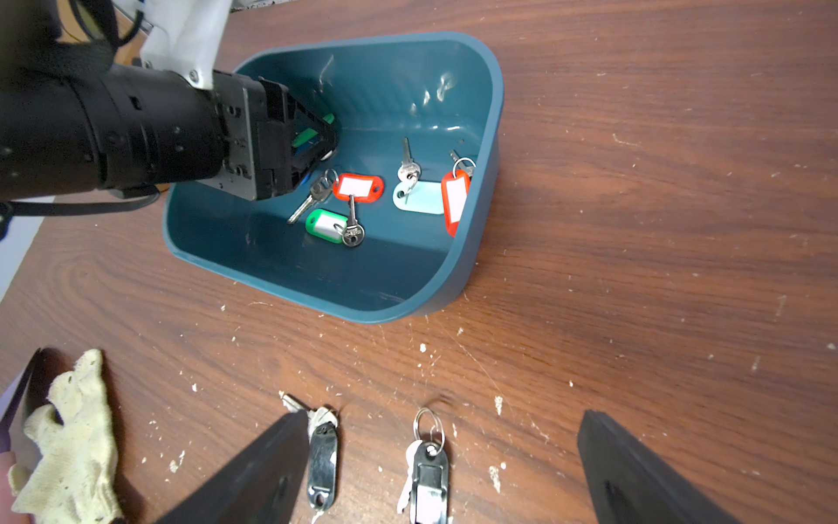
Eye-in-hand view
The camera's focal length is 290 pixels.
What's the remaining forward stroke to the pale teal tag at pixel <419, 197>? 166 millimetres
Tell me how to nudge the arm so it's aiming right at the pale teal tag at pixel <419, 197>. Left: 10 millimetres and up: 27 millimetres
